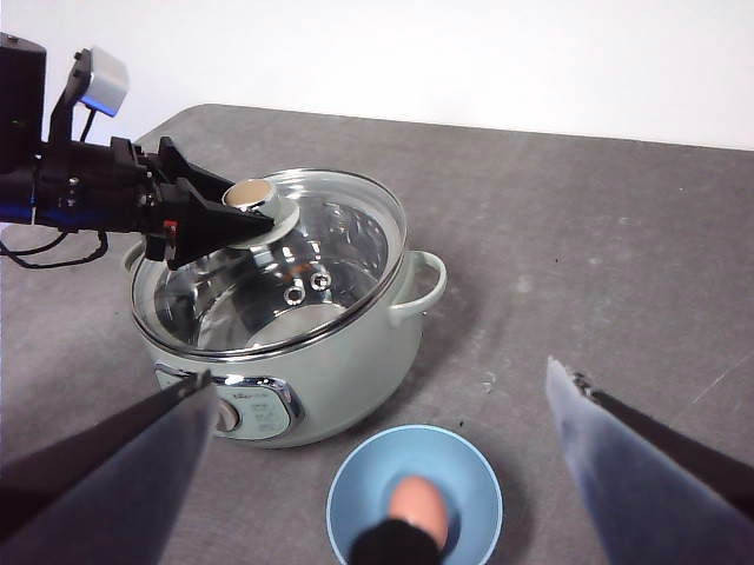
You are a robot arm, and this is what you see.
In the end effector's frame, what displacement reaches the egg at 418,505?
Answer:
2.3 centimetres to the right / 21.1 centimetres down / 17.8 centimetres forward
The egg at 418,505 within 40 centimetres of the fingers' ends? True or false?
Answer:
True
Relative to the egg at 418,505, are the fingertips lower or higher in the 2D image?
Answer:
Higher
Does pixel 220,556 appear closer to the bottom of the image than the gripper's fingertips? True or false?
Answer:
True
